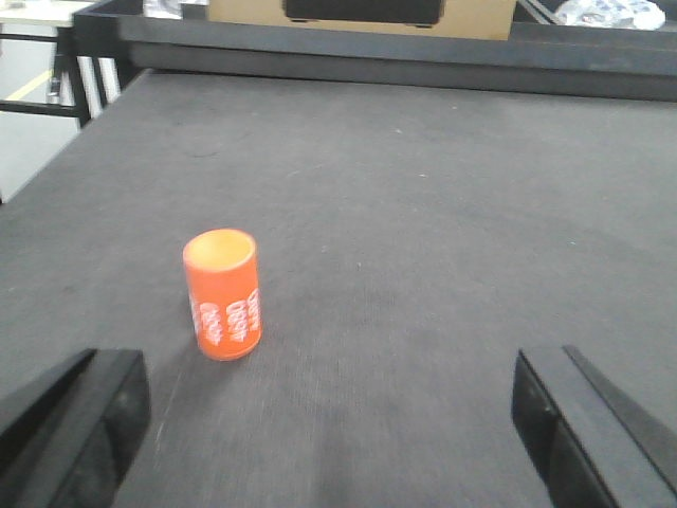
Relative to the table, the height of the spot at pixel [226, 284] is 6.8 cm.
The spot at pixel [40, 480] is 20.9 cm above the table.
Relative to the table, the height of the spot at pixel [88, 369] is 20.0 cm.
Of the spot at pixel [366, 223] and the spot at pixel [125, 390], the spot at pixel [125, 390] is higher.
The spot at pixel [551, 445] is 20.2 cm above the table.
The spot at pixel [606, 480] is 21.3 cm above the table.
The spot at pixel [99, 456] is 20.0 cm above the table.
